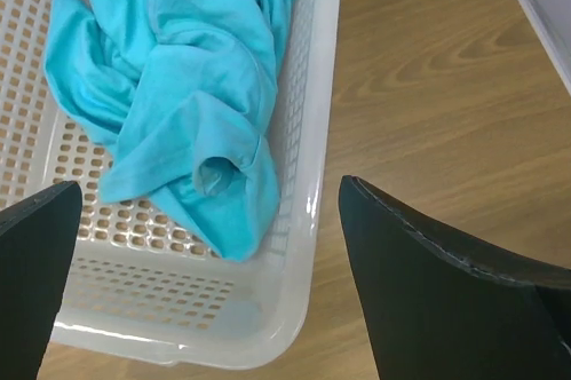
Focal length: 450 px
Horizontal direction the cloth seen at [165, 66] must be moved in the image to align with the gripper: right.
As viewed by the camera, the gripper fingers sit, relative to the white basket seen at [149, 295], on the right.
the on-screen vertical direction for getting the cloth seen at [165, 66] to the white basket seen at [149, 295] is down
